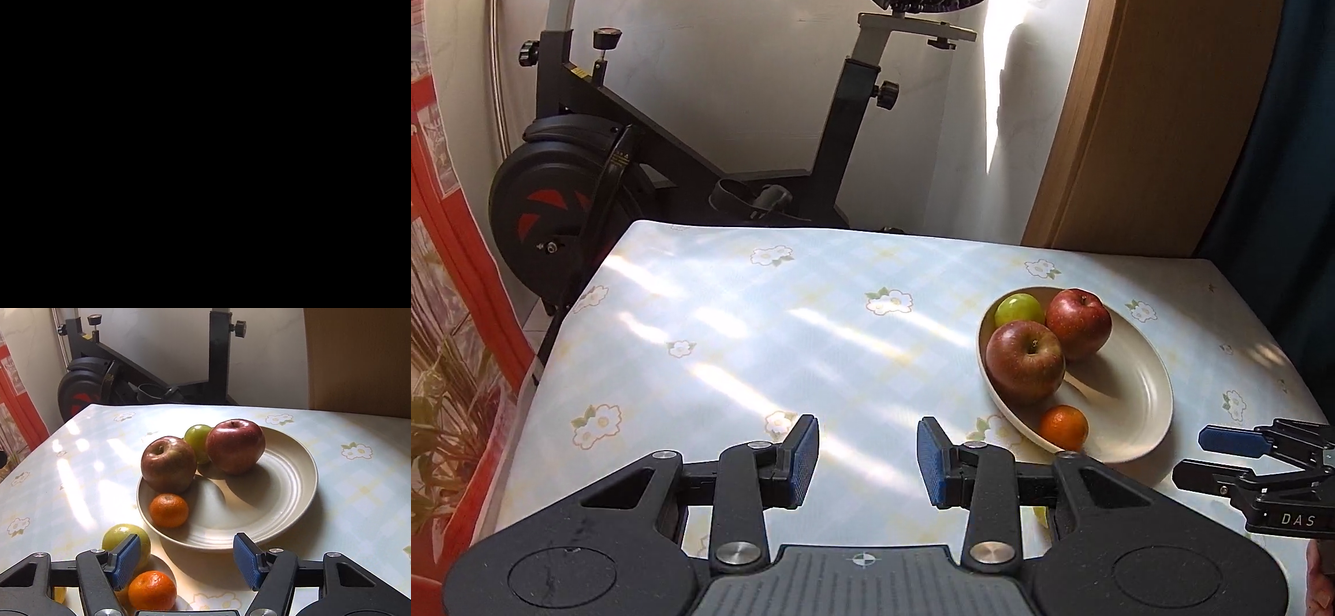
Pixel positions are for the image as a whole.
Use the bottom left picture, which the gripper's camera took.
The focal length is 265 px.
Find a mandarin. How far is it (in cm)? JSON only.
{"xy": [168, 510], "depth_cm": 25.6}
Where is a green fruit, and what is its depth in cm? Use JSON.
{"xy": [197, 436], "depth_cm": 32.3}
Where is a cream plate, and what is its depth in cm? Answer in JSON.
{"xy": [297, 474], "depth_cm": 28.0}
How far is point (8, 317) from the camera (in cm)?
88.2
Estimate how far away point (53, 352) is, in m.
1.185
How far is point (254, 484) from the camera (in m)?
0.294
